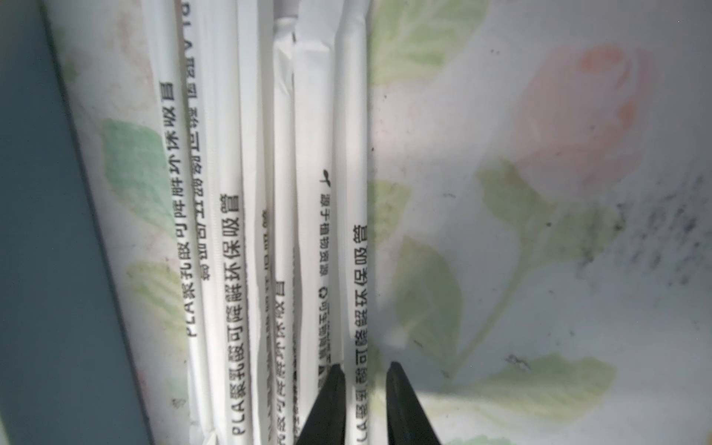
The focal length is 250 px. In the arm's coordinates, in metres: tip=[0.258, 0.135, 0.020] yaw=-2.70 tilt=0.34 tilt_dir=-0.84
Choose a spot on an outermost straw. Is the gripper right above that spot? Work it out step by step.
Outermost straw: at (356, 193)
Going straight down, the gripper lands at: (360, 357)
Error right in the picture ≈ -0.001 m
Error up in the picture ≈ 0.063 m
Picture right, in the arm's axes = (cos(yaw), sin(yaw)) = (cos(-2.70), sin(-2.70)) = (-0.904, -0.427)
Picture up, in the arm's axes = (-sin(yaw), cos(yaw)) = (0.427, -0.904)
Move = error right * picture right + error up * picture up = -0.001 * (-0.904, -0.427) + 0.063 * (0.427, -0.904) = (0.028, -0.057) m
Goal = tip + move = (0.258, 0.135) + (0.028, -0.057) = (0.286, 0.078) m
Distance to move = sqrt(0.028^2 + (-0.057)^2) = 0.064 m
Lined up (within 0.02 m)? 0.064 >= 0.02, so no
